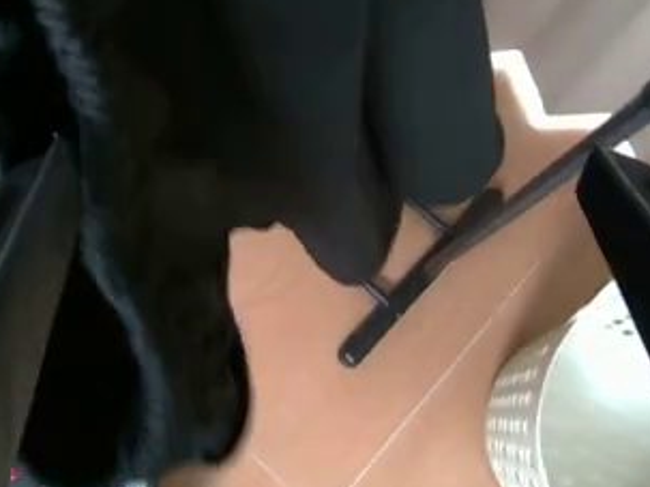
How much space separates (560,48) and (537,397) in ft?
1.93

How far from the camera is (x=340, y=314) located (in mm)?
1200

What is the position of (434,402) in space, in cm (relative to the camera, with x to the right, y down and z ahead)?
(18.0, 26.3, 119.2)

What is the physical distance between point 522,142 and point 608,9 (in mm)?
325

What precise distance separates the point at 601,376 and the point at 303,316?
0.51m

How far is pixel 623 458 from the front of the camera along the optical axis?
3.908 feet

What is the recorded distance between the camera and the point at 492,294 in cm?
123.9

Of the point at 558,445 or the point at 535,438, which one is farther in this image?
the point at 558,445

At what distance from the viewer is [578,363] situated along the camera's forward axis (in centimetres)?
121.0

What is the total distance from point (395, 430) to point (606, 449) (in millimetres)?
346

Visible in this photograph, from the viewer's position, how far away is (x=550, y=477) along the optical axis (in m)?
1.17

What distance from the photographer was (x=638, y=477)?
1.18 meters

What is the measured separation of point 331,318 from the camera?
1196 millimetres

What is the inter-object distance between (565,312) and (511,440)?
0.33 metres

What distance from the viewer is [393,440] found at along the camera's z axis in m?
1.17

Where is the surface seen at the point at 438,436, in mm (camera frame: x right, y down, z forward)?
(185, 317, 1182)

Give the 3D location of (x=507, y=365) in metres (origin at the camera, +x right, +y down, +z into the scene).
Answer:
(0.294, 0.197, 1.164)

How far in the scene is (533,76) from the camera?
4.165ft

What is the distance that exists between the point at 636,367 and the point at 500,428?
12.22 inches
